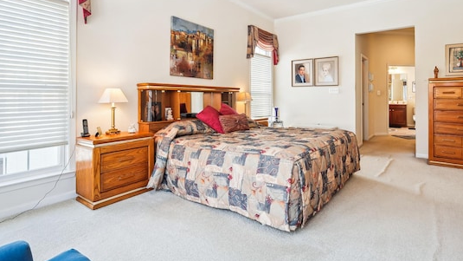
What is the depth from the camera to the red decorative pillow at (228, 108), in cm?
415.2
